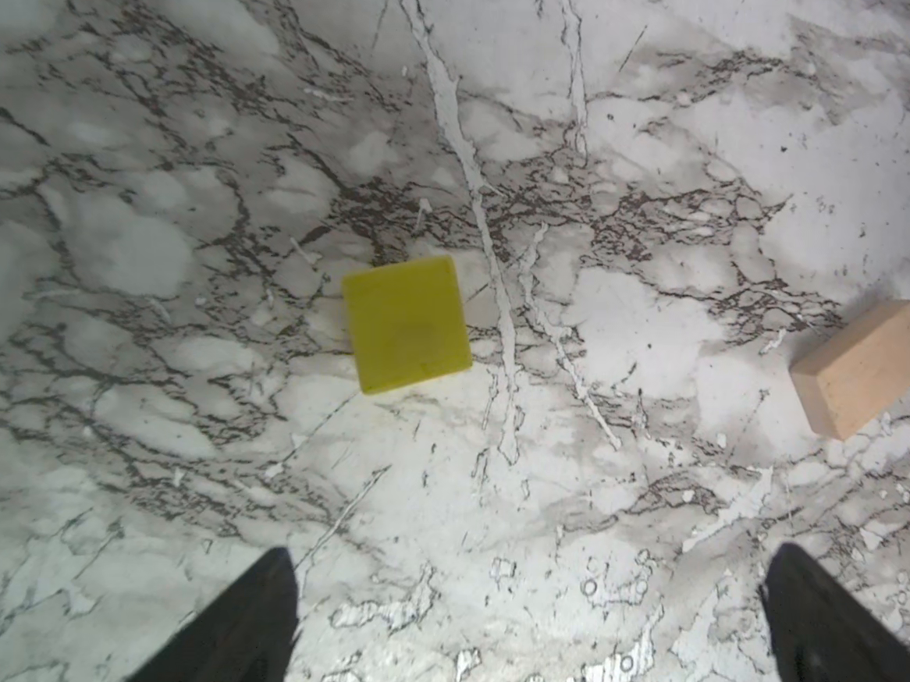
- What's the minimum gripper opening that fits around the yellow cube, in centimeters? Number only.
= 3.0
- What's the depth to the tabletop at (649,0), in centimeters? Number only.
= 20.0
